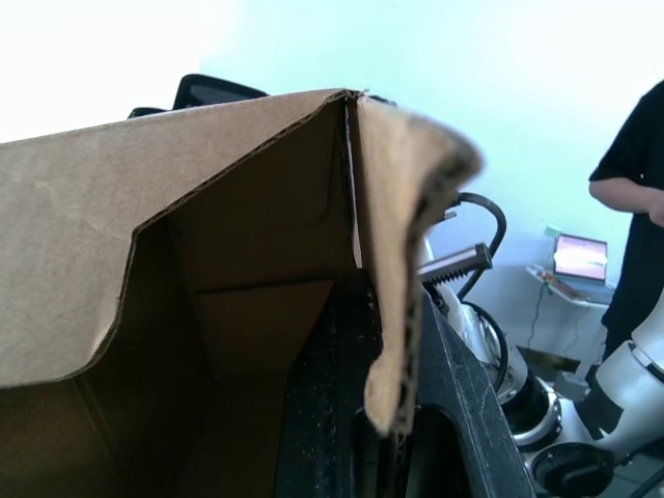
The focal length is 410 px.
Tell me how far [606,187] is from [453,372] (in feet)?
3.684

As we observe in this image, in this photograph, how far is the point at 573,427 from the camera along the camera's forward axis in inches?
13.20

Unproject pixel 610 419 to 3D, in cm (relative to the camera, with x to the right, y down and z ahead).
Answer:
(22.1, 13.7, 32.3)

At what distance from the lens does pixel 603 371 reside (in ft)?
1.121

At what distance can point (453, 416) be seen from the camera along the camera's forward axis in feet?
0.197

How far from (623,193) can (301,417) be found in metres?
1.150

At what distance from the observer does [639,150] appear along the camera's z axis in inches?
37.77

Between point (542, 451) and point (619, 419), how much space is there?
0.064m

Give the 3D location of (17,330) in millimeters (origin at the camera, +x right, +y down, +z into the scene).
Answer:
(-43, 11, 55)

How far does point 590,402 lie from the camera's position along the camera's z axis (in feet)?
1.110

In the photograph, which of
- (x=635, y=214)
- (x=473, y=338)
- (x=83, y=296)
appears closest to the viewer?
(x=83, y=296)

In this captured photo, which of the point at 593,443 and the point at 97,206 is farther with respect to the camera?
the point at 593,443

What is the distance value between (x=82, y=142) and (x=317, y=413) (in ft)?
0.176

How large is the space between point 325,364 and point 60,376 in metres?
0.037

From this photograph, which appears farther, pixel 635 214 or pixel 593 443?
pixel 635 214

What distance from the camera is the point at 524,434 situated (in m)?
0.331

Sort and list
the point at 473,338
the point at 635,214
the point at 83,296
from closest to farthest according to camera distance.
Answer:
the point at 83,296 → the point at 473,338 → the point at 635,214

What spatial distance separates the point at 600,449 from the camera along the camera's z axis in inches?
12.78

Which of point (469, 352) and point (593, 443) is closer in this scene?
point (469, 352)

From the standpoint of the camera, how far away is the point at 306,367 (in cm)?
6.5

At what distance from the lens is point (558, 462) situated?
32.9cm

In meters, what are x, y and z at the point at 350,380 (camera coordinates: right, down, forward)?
(0.003, 0.021, 0.065)
